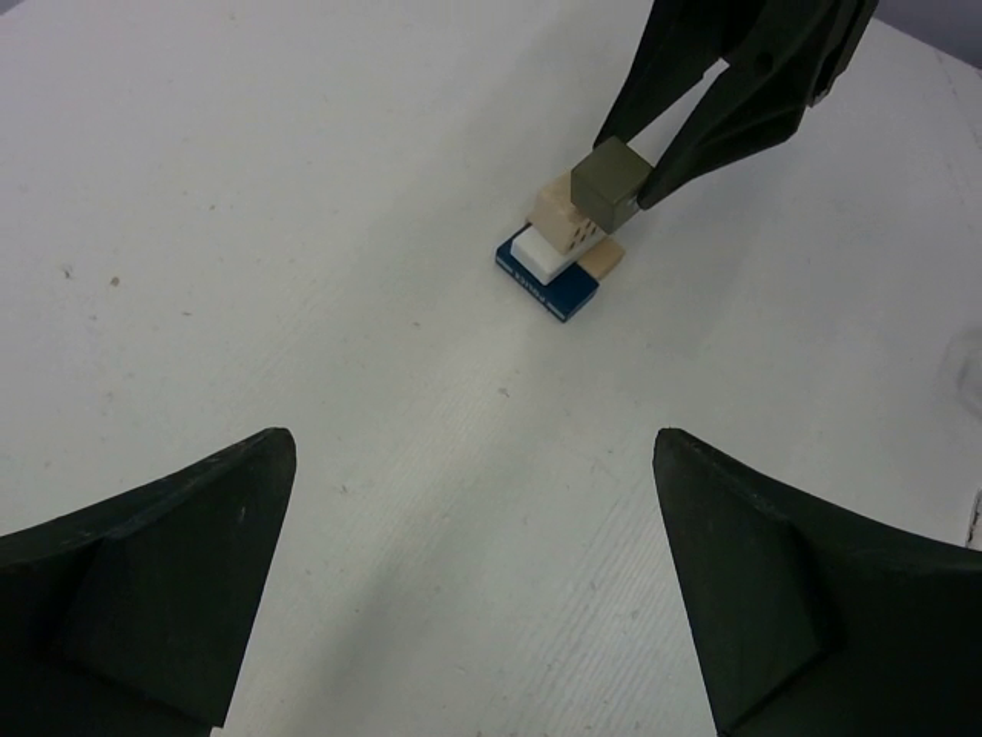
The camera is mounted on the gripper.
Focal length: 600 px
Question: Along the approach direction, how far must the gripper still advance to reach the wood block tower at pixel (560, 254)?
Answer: ~20.4 cm

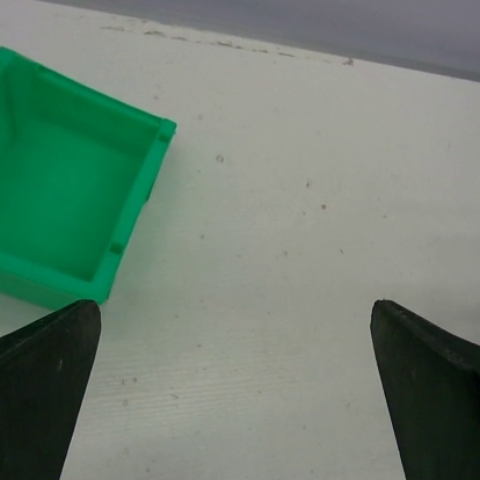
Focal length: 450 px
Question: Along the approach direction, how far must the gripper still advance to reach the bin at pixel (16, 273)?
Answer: ~7.6 cm

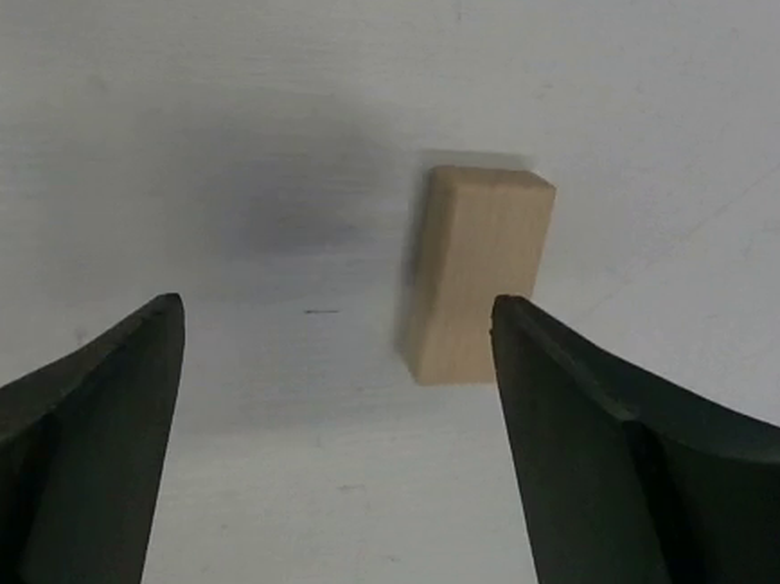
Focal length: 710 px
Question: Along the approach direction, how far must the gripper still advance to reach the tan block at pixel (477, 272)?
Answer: ~2.6 cm

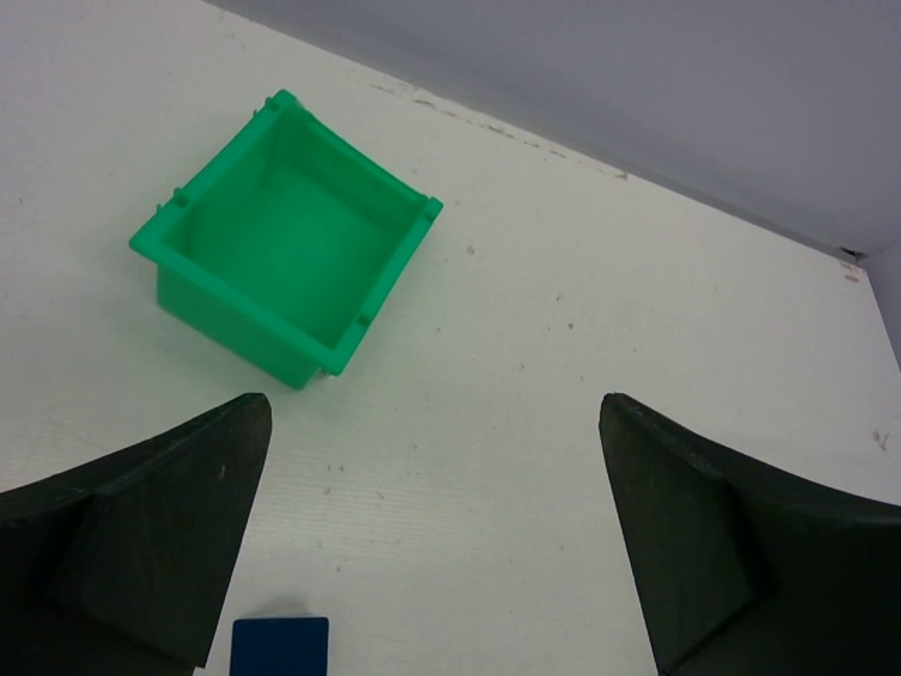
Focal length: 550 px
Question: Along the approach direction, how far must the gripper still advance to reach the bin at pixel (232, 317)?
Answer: ~13.0 cm

